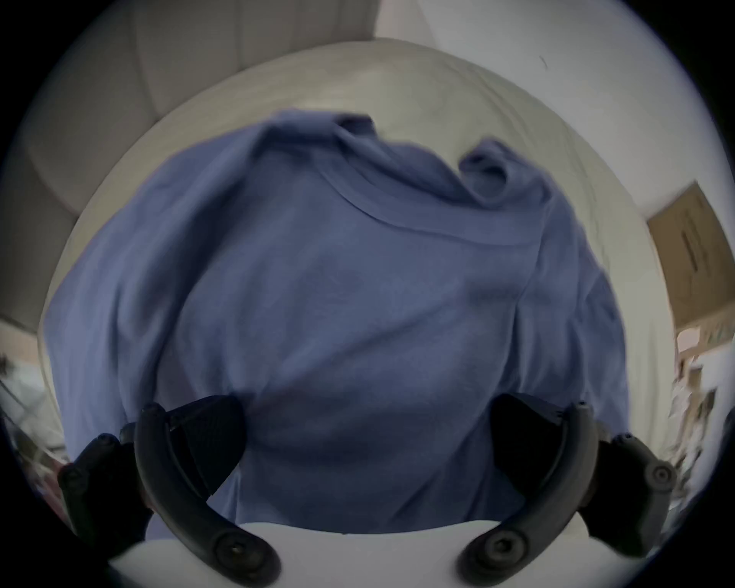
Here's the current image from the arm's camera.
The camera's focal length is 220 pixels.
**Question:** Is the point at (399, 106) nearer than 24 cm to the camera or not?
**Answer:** yes

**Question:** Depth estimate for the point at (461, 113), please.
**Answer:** 15.3 cm

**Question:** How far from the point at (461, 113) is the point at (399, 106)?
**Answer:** 6.8 cm

